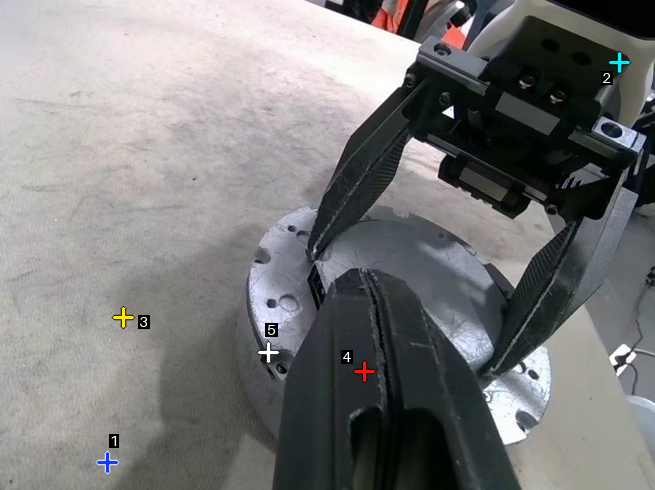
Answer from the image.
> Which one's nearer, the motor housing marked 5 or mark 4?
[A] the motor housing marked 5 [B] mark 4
B
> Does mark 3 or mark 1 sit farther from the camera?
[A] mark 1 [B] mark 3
B
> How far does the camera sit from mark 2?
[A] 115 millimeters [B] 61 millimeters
A
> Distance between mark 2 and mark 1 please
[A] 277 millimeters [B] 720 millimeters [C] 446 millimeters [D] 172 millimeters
D
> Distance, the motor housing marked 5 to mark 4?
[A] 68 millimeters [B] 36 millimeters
B
